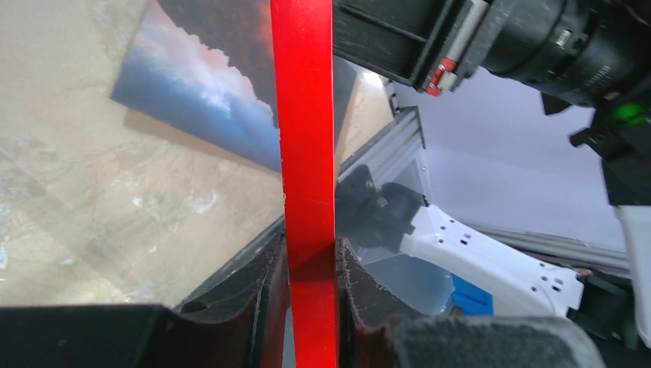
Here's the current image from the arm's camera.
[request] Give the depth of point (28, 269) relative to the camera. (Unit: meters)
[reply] That's 0.273 meters.
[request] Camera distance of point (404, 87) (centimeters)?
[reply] Somewhere near 64.3 centimeters.
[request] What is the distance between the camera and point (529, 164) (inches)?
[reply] 23.5 inches or so.
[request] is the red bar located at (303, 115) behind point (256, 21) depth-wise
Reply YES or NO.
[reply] NO
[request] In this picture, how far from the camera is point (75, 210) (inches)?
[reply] 11.5 inches or so.
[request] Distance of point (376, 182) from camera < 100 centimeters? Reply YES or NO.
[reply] YES
